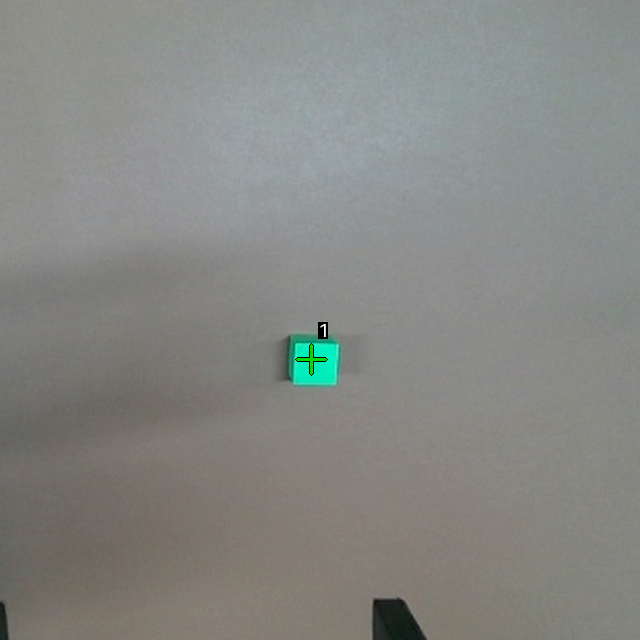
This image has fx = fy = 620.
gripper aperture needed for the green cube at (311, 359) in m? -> about 0.04m
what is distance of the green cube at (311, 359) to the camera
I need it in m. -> about 0.50m
